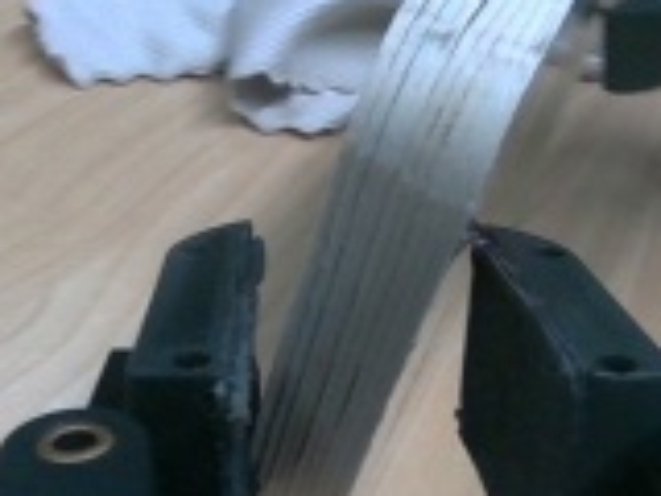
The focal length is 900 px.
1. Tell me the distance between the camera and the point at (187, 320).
8.4 cm.
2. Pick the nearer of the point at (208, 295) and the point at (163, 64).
The point at (208, 295).
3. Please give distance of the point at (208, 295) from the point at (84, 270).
14.1 cm.
